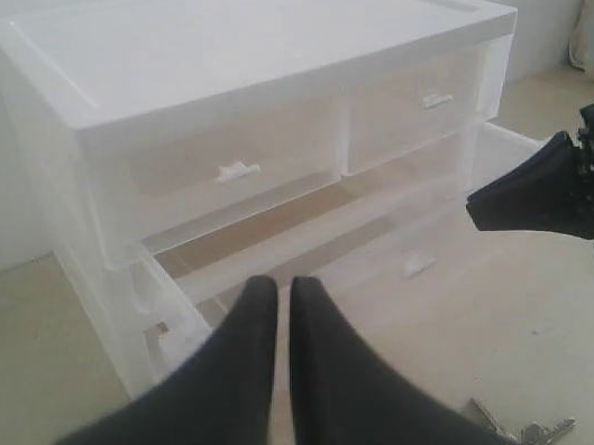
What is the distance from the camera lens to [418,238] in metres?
0.532

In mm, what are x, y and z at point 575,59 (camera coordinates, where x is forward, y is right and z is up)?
(908, 458, 268)

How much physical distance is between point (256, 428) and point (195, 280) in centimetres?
35.3

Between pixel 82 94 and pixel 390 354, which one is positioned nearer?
pixel 82 94

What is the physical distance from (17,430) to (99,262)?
16.6 cm

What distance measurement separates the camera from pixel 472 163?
1.743ft

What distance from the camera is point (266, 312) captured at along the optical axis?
9.8 cm

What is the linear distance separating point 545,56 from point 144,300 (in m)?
0.800

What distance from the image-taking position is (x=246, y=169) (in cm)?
34.9

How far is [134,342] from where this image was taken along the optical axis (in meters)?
0.384

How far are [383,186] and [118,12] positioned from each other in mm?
272

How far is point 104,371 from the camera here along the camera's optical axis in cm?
45.5

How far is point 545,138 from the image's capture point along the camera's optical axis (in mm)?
734

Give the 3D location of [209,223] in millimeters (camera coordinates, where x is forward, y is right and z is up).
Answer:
(357, -57, -1)

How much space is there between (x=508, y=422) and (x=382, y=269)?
173 millimetres

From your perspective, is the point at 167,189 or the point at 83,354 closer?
the point at 167,189

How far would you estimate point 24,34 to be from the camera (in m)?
0.417

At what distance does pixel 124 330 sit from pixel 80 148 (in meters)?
0.143

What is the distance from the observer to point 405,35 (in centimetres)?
37.4

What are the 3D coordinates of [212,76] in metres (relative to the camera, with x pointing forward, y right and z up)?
(0.336, -0.052, 0.090)

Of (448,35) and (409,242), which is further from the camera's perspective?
(409,242)
